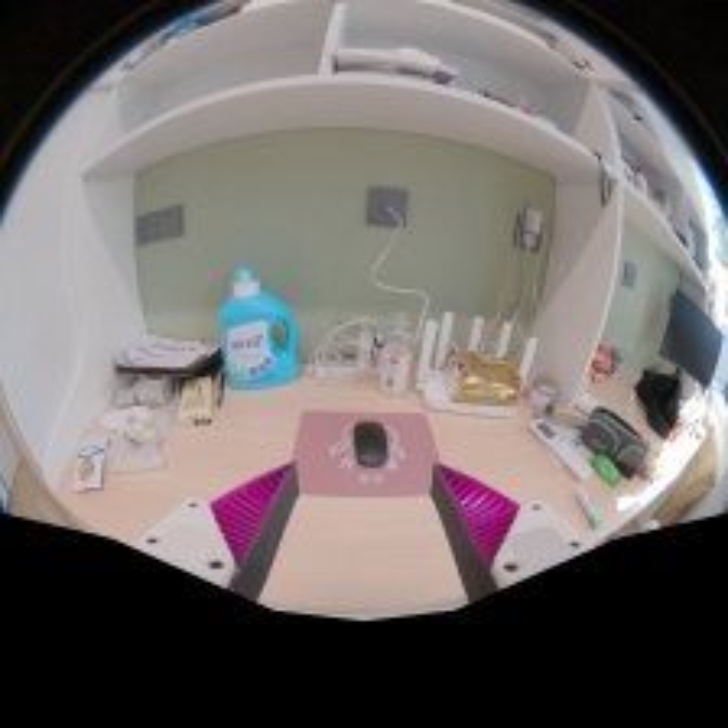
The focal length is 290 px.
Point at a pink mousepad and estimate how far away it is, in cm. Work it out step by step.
Pixel: (323, 456)
Endpoints: (297, 452), (437, 457)
Size in the image = sqrt((437 - 297)**2 + (457 - 452)**2) = 140 px
Actual size ~ 25.3 cm
Distance from the camera = focal length * actual size / size in the image = 290 * 25.3 / 140 = 52.4 cm
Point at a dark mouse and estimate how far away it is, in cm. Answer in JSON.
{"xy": [368, 437], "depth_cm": 50.1}
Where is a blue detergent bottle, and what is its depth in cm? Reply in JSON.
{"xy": [251, 359], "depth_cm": 59.7}
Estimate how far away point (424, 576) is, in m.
0.29
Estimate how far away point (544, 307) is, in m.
0.67
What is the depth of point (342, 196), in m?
0.56
